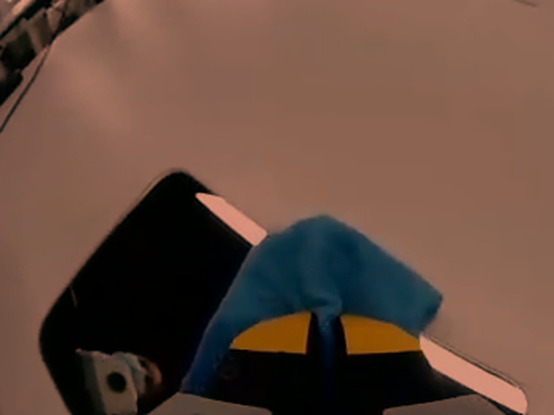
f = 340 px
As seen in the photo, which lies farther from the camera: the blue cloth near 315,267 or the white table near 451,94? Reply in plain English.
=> The white table.
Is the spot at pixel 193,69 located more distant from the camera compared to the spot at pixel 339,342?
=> yep
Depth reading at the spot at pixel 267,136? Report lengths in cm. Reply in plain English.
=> The depth is 20.4 cm.
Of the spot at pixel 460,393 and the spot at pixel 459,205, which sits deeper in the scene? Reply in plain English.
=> The spot at pixel 459,205 is farther.
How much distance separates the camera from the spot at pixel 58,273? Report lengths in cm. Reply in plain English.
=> The depth is 20.1 cm.
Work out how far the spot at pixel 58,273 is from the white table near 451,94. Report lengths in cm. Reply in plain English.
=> About 28.9 cm apart.
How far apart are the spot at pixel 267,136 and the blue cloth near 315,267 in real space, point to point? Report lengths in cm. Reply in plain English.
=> ~10.4 cm
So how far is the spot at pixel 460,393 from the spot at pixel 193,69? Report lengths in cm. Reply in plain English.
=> Roughly 29.3 cm.
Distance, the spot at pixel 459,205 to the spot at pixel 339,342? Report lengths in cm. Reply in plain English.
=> I'd say 9.4 cm.
